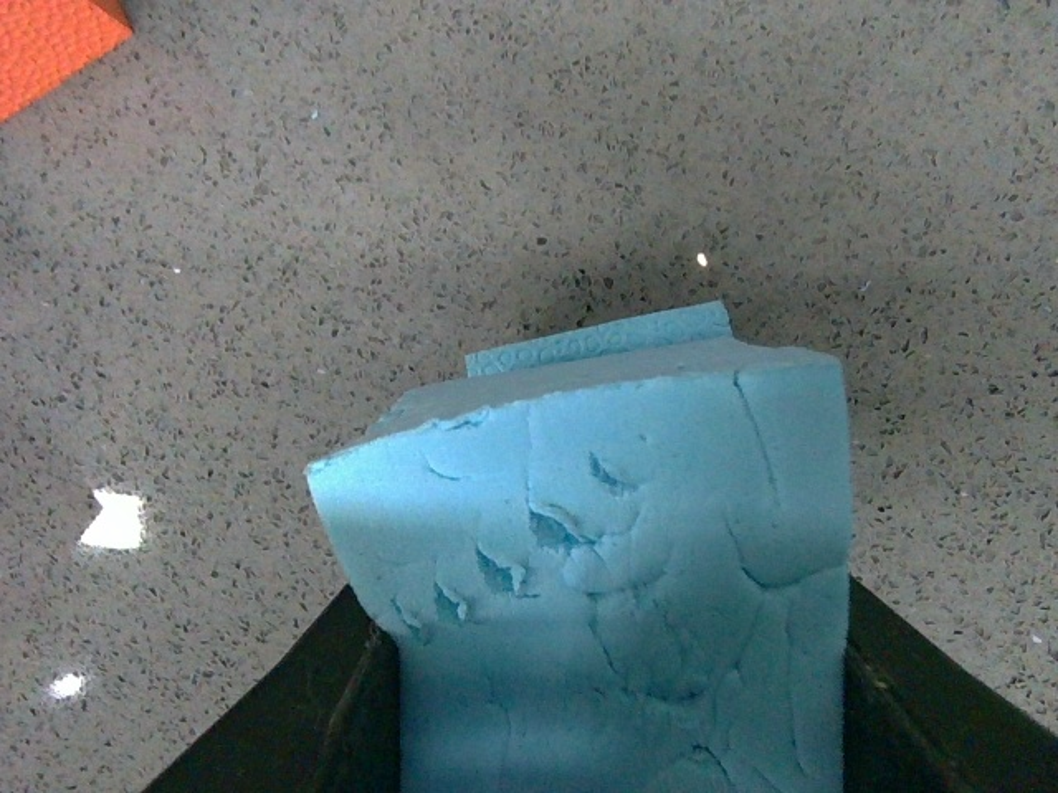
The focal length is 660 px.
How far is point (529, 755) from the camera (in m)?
0.073
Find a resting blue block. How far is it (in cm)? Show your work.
Location: (597, 546)
Edges: (341, 563), (845, 563)
Size in the image = 845 − 341 = 504 px
Actual size ≈ 5.4 cm
Distance from the camera = focal length × actual size ÷ size in the image = 660 × 5.4 ÷ 504 = 7.1 cm
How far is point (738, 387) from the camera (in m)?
0.067
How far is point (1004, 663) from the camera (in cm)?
19.4
